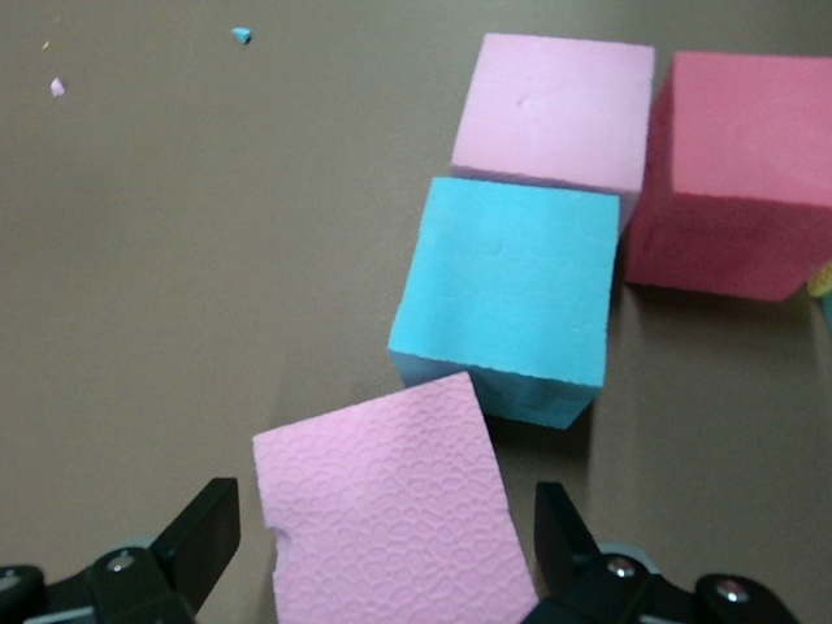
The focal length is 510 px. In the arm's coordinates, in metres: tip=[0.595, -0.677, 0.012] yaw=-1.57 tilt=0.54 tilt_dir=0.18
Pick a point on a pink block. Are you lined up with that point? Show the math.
Pink block: pixel (385, 506)
Going straight down, the gripper lands at: (388, 508)
Gap right in the picture: about 0.007 m
Gap up in the picture: about -0.003 m
Picture right, in the arm's axes = (cos(yaw), sin(yaw)) = (cos(-1.57), sin(-1.57)) = (0.001, -1.000)
Picture up, in the arm's axes = (-sin(yaw), cos(yaw)) = (1.000, 0.001)
Move = gap right * picture right + gap up * picture up = 0.007 * (0.001, -1.000) + (-0.003) * (1.000, 0.001) = (-0.003, -0.007) m
Goal = tip + move = (0.595, -0.677) + (-0.003, -0.007) = (0.592, -0.684) m
Distance to move = sqrt((-0.003)^2 + (-0.007)^2) = 0.008 m
Lined up (within 0.02 m)? 0.008 < 0.02, so yes
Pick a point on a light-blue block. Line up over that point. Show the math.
Light-blue block: pixel (507, 298)
Going straight down, the gripper lands at: (388, 508)
Gap right in the picture: about 0.041 m
Gap up in the picture: about 0.052 m
Picture right, in the arm's axes = (cos(yaw), sin(yaw)) = (cos(-1.57), sin(-1.57)) = (0.001, -1.000)
Picture up, in the arm's axes = (-sin(yaw), cos(yaw)) = (1.000, 0.001)
Move = gap right * picture right + gap up * picture up = 0.041 * (0.001, -1.000) + 0.052 * (1.000, 0.001) = (0.052, -0.041) m
Goal = tip + move = (0.595, -0.677) + (0.052, -0.041) = (0.647, -0.718) m
Distance to move = sqrt(0.052^2 + (-0.041)^2) = 0.066 m
Lined up already (within 0.02 m)? 0.066 >= 0.02, so no
